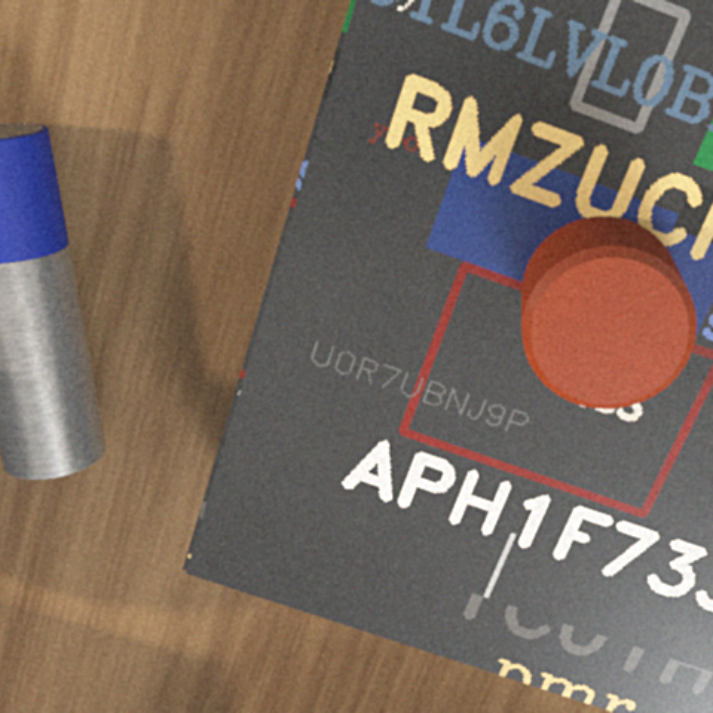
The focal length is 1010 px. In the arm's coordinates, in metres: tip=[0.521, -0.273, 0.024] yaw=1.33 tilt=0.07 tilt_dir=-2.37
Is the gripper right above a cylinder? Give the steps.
Cylinder: at (606, 314)
Spot straight below the gripper: (418, 279)
Error right in the image: about 0.030 m
Error up in the image: about 0.002 m
Image right, in the arm's axes = (cos(yaw), sin(yaw)) = (cos(1.33), sin(1.33)) = (0.238, 0.971)
Image up, in the arm's axes = (-sin(yaw), cos(yaw)) = (-0.971, 0.238)
Move = error right * image right + error up * image up = 0.030 * (0.238, 0.971) + 0.002 * (-0.971, 0.238) = (0.005, 0.030) m
Target = tip + move = (0.521, -0.273) + (0.005, 0.030) = (0.526, -0.243) m
Length of the move = sqrt(0.005^2 + 0.030^2) = 0.030 m
Lined up (within 0.02 m)? 0.030 >= 0.02, so no
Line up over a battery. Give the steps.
Battery: at (21, 296)
Spot straight below the gripper: (418, 279)
Error right in the image: about -0.078 m
Error up in the image: about -0.012 m
Image right, in the arm's axes = (cos(yaw), sin(yaw)) = (cos(1.33), sin(1.33)) = (0.238, 0.971)
Image up, in the arm's axes = (-sin(yaw), cos(yaw)) = (-0.971, 0.238)
Move = error right * image right + error up * image up = -0.078 * (0.238, 0.971) + (-0.012) * (-0.971, 0.238) = (-0.007, -0.079) m
Target = tip + move = (0.521, -0.273) + (-0.007, -0.079) = (0.514, -0.352) m
Length of the move = sqrt((-0.007)^2 + (-0.079)^2) = 0.079 m
Lined up already (within 0.02 m)? 0.079 >= 0.02, so no
